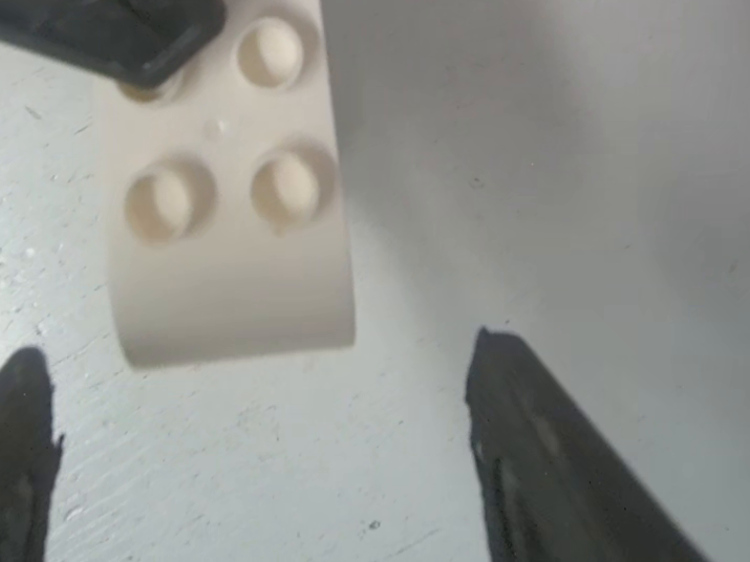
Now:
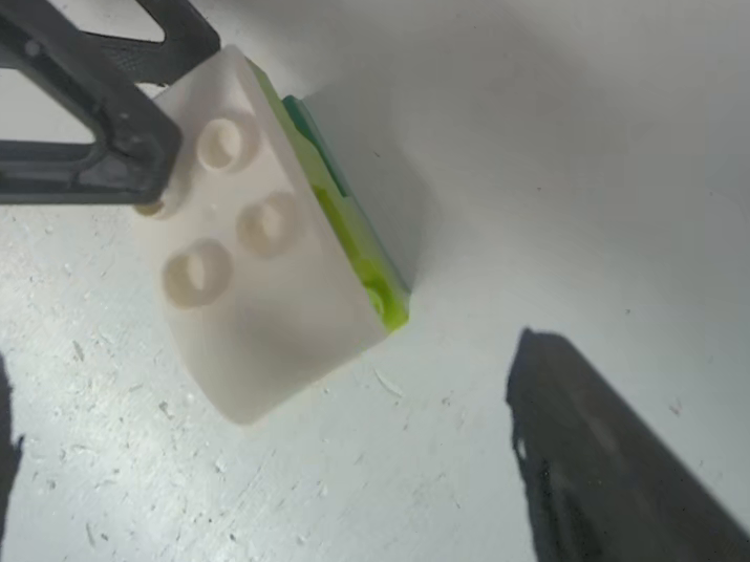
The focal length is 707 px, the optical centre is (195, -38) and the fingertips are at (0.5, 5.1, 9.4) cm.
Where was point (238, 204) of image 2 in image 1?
[260, 141]
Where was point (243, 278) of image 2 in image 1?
[227, 228]
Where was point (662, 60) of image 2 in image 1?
[650, 107]
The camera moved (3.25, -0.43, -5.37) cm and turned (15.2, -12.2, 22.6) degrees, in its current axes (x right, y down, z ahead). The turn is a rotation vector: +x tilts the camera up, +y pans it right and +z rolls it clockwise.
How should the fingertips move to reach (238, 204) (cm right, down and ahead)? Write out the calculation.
Match in image 1: (260, 141)
Lens distortion: small
With the camera's turn undone = (260, 141) rotated by (-15.2, 12.2, -22.6) degrees = (547, 293)
Parallax in x = 547 − 238 = 309 px
Pixels from centre = 547 − 195 = 352 px
Depth = (focal length × move right − pixels from centre × move ahead) / parallax = (707 × 3.25 − 352 × (-5.37)) / 309 = (2297.75 − (-1890.24)) / 309 = 4187.99 / 309 = 13.6 cm
Right of the camera ≈ 0.8 cm
Down from the camera ≈ 4.3 cm
From the fingertips = (right, down, depth) − fingertips = (0.8, 4.3, 13.6) − (0.5, 5.1, 9.4) = (0.3, -0.8, 4.2) cm
Would the fingertips close on that exact spot? no
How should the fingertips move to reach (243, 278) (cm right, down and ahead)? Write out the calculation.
Match in image 1: (227, 228)
Lens distortion: small
With the camera's turn undone = (227, 228) rotated by (-15.2, 12.2, -22.6) degrees = (560, 415)
Parallax in x = 560 − 243 = 317 px
Pixels from centre = 560 − 195 = 365 px
Depth = (focal length × move right − pixels from centre × move ahead) / parallax = (707 × 3.25 − 365 × (-5.37)) / 317 = (2297.75 − (-1960.05)) / 317 = 4257.8 / 317 = 13.4 cm
Right of the camera ≈ 0.9 cm
Down from the camera ≈ 5.6 cm
From the fingertips = (right, down, depth) − fingertips = (0.9, 5.6, 13.4) − (0.5, 5.1, 9.4) = (0.4, 0.5, 4.0) cm
Would the fingertips close on that exact spot? no
